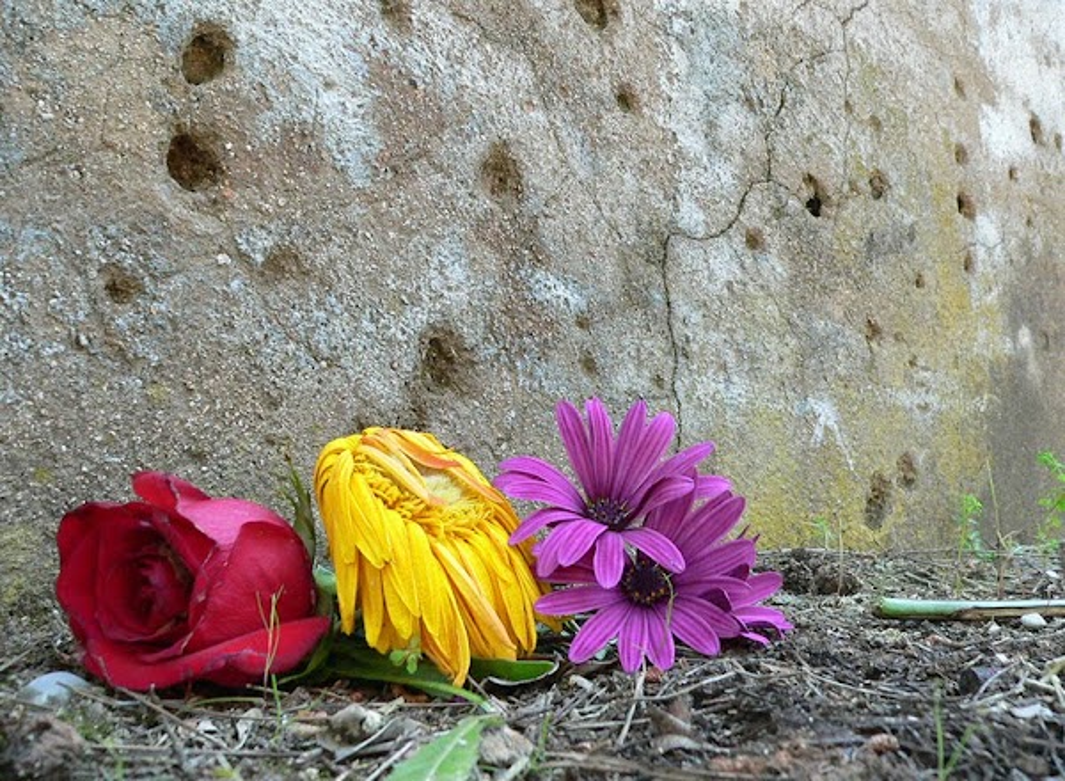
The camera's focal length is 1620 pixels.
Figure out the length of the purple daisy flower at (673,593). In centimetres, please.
around 6.4 cm
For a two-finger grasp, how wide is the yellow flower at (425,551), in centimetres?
Probably around 7.1 cm.
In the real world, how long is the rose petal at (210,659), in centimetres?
It's 6.0 cm long.
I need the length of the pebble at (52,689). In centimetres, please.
I make the pebble at (52,689) about 1.7 cm.
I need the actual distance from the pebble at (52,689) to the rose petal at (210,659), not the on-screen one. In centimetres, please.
It comes to 4.1 cm.
